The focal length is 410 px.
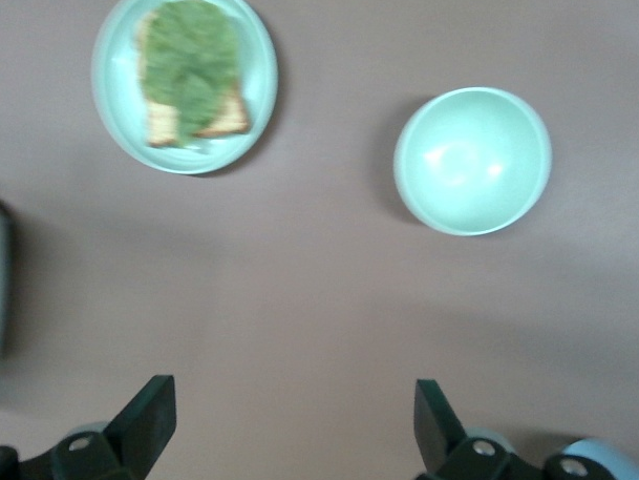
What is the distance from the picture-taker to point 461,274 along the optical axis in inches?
17.52

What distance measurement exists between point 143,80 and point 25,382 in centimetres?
43.1

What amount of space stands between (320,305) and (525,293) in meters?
0.225

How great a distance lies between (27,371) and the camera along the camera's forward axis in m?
0.538

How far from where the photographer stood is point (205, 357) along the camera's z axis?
1.640ft

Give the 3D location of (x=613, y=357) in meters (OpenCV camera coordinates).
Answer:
(0.319, 0.128, 0.433)

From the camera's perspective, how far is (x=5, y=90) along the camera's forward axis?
1.604 feet

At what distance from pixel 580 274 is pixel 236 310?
1.262ft

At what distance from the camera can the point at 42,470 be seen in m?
0.101

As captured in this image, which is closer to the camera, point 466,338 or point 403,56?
point 403,56

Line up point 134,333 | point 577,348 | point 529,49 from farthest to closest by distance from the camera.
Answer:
point 134,333
point 577,348
point 529,49

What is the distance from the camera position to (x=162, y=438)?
0.454 ft

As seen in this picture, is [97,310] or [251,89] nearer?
[251,89]

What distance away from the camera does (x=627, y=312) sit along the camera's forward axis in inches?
16.76

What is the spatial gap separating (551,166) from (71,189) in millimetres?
548

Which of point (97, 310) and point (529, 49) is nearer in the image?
point (529, 49)

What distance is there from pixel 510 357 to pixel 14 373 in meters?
0.634

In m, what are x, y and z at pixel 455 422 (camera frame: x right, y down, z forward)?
(0.040, 0.054, 0.118)

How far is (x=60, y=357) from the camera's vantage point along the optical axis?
52.9 centimetres

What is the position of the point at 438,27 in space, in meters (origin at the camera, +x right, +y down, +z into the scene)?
(0.121, -0.216, 0.416)

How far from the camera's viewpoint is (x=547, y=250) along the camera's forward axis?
1.407 feet

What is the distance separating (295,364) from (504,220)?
0.283 m

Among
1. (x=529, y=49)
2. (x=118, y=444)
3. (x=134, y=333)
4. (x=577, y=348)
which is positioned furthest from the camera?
(x=134, y=333)
